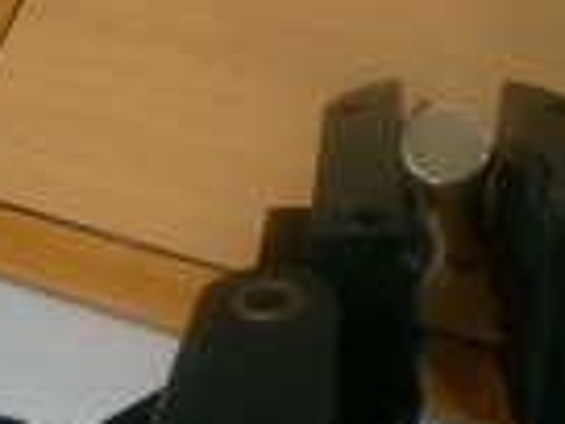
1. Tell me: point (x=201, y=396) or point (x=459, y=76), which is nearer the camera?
Point (x=201, y=396).
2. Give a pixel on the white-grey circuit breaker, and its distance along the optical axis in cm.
I don't see the white-grey circuit breaker anywhere in the frame.
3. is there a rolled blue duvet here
No.
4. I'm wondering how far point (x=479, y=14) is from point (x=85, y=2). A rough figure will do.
~6 centimetres.
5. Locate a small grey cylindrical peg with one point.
(x=442, y=139)
